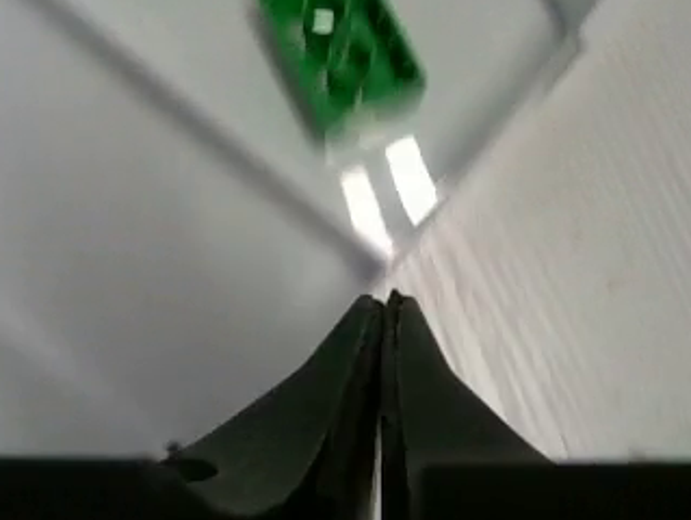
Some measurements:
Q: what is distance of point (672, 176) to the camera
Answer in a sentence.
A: The depth of point (672, 176) is 10.4 inches.
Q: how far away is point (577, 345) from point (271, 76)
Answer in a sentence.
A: The distance from point (271, 76) to point (577, 345) is 4.9 inches.
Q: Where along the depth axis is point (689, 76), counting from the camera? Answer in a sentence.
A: The depth of point (689, 76) is 10.5 inches.
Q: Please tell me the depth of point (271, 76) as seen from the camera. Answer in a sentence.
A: From the viewpoint of this photo, point (271, 76) is 10.2 inches away.
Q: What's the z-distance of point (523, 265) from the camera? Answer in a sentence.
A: Point (523, 265) is at a depth of 10.2 inches.
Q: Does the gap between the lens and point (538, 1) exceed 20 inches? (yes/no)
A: no
